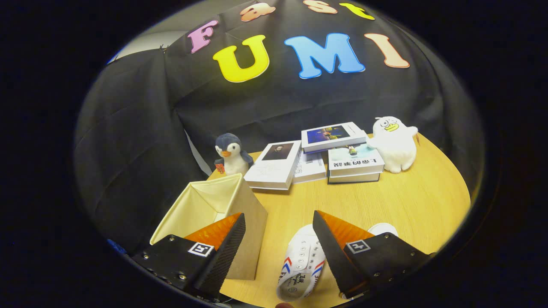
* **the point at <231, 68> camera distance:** 60.6 centimeters
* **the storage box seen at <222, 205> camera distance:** 39.4 centimeters
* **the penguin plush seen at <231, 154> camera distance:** 51.1 centimeters
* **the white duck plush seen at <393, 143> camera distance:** 31.9 centimeters
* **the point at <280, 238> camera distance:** 30.6 centimeters
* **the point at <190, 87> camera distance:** 70.5 centimeters
